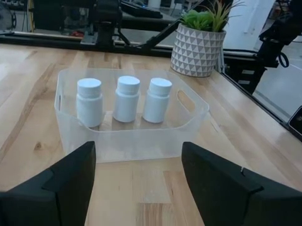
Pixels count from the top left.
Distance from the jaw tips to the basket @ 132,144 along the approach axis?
5.1 inches
